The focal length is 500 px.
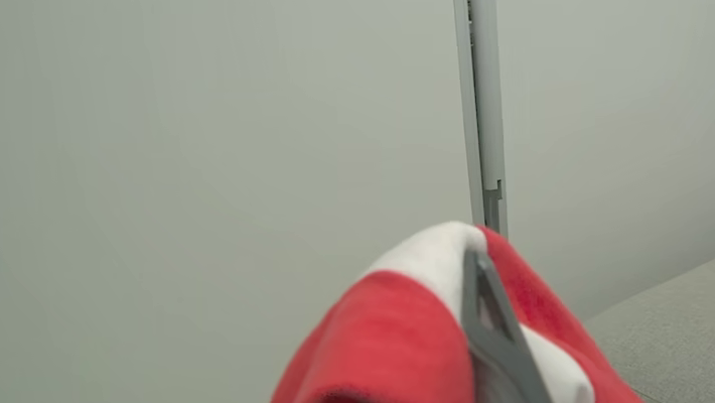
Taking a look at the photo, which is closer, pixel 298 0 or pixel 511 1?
pixel 298 0

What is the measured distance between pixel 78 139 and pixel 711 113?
1195 mm

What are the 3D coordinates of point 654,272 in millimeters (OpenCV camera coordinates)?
(679, 162, 1016)

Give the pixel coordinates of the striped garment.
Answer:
(386, 359)

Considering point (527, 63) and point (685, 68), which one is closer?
point (527, 63)

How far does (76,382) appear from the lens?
583 millimetres

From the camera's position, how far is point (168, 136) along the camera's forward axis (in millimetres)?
592

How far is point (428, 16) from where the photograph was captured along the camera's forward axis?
2.303 ft

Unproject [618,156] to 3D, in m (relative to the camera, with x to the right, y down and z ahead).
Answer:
(0.517, -0.093, 0.905)

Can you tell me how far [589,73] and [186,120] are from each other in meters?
0.662

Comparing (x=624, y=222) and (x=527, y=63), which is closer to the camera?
(x=527, y=63)

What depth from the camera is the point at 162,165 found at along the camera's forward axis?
593mm

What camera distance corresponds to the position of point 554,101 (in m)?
0.814

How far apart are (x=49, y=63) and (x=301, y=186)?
0.275m

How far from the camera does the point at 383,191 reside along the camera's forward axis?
2.330ft

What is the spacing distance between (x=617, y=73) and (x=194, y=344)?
83.4 centimetres

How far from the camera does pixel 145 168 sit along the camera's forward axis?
587 millimetres

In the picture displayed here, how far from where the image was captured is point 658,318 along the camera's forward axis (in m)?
0.539
